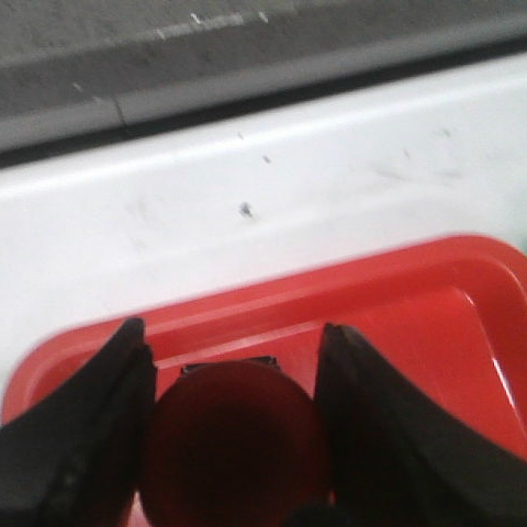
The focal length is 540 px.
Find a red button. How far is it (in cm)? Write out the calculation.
Location: (236, 446)
Opposite edges: (145, 443), (325, 443)
Span in the image = 325 − 145 = 180 px
Actual span ≈ 3.5 cm
Distance = focal length × actual span / span in the image = 540 × 3.5 / 180 = 10.5 cm
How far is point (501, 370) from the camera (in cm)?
27.7
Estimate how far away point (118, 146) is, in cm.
32.4
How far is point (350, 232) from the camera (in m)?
0.303
